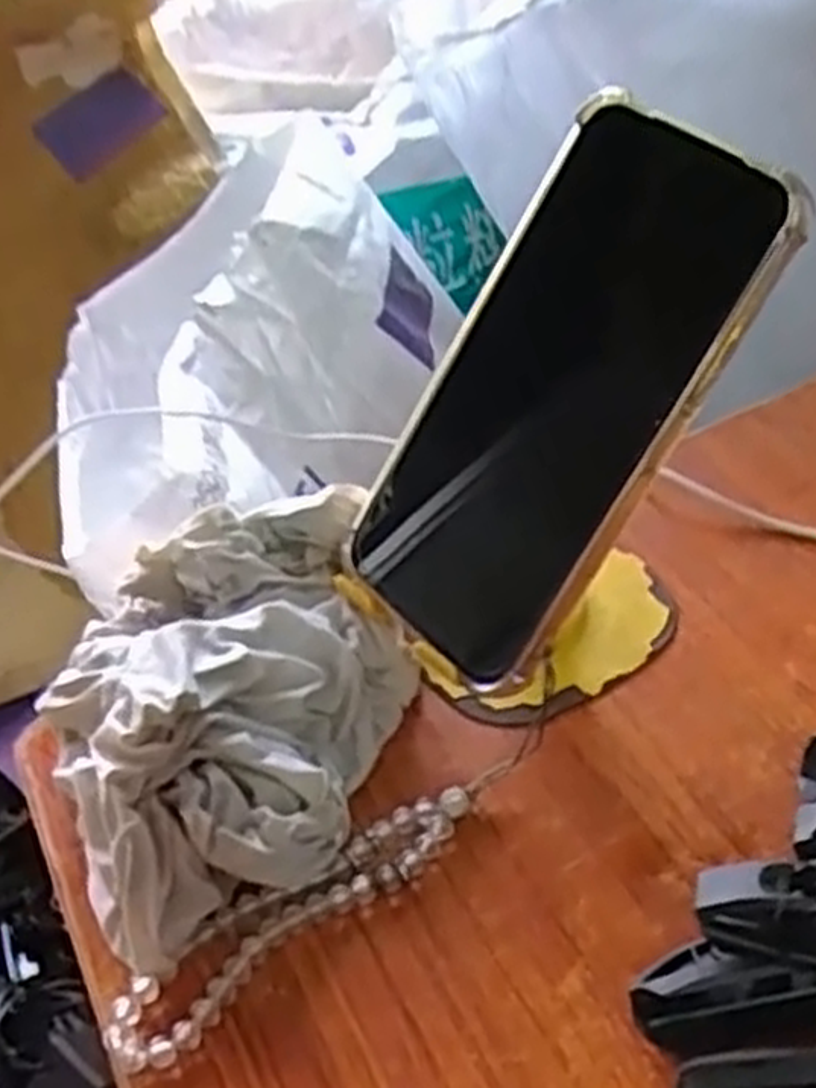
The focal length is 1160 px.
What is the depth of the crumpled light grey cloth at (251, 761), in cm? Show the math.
Edge pixels: (192, 517), (304, 885)
Actual size ≈ 11.8 cm
Apparent size = √((304 - 192)² + (885 - 517)²) = 385 px
Distance from the camera = focal length · actual size / apparent size = 1160 · 11.8 / 385 = 35.6 cm
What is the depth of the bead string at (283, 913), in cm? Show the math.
Edge pixels: (110, 1058), (459, 785)
Actual size ≈ 12.4 cm
Apparent size = √((459 - 110)² + (1058 - 785)²) = 443 px
Distance from the camera = focal length · actual size / apparent size = 1160 · 12.4 / 443 = 32.5 cm
